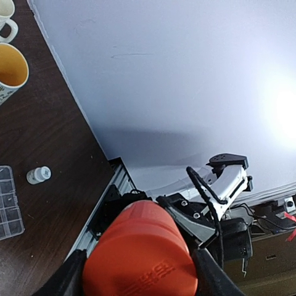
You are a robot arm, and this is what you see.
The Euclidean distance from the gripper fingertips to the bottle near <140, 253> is 0.8 inches.
